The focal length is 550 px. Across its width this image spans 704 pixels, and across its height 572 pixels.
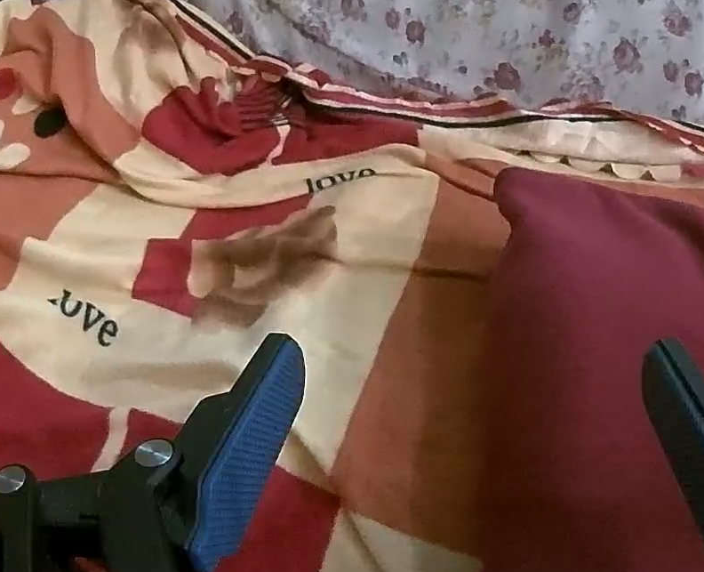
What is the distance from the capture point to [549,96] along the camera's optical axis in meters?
0.440

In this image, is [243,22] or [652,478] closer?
[652,478]

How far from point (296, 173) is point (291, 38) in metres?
0.167

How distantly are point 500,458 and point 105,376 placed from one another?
0.225 metres

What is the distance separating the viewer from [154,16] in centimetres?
47.1

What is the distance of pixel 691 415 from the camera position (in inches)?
3.12

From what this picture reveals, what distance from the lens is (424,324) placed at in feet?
0.975

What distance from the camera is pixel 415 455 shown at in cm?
23.7

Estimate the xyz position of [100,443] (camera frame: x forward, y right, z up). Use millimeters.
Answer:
(263, -136, -85)

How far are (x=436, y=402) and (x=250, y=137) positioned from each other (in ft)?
0.956

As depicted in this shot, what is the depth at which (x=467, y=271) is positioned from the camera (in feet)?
1.058

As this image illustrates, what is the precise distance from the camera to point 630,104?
419 millimetres

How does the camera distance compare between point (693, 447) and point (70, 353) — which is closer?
point (693, 447)

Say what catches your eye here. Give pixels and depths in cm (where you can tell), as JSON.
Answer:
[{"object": "folded maroon garment", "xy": [666, 331]}, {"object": "patchwork blanket", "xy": [122, 270], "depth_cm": 34.4}]

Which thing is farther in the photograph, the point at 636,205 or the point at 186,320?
the point at 186,320

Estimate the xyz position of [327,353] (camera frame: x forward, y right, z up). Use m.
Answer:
(0.286, -0.013, -0.035)

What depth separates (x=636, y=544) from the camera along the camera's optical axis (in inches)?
5.66

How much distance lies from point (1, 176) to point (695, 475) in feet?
1.425
